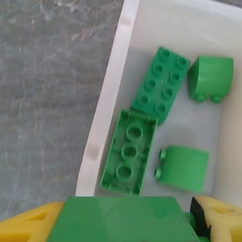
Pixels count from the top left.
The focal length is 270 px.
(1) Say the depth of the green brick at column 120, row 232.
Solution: 6.3 centimetres
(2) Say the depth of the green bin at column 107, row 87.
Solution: 16.4 centimetres
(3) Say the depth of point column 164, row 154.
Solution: 22.1 centimetres
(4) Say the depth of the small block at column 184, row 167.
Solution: 20.7 centimetres
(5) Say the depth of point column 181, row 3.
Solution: 18.3 centimetres
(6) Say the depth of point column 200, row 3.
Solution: 18.4 centimetres
